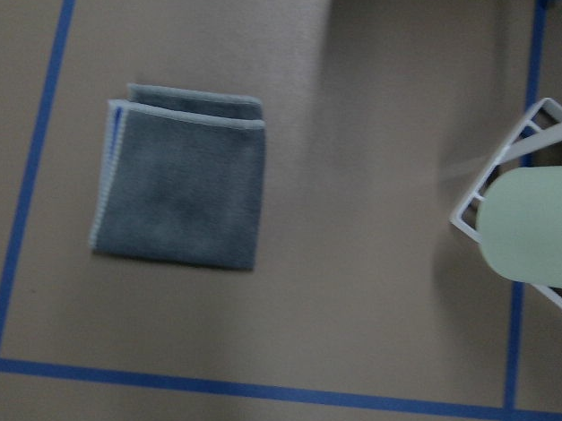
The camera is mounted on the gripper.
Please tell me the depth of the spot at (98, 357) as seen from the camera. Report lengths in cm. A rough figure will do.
31 centimeters
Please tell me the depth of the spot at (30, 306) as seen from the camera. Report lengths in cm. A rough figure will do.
31 centimeters
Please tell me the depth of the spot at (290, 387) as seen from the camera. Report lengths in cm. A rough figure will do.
32 centimeters
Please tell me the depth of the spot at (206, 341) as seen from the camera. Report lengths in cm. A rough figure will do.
32 centimeters
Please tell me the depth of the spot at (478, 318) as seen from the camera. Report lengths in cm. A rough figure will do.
33 centimeters
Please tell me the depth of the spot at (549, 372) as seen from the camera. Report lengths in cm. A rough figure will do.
33 centimeters
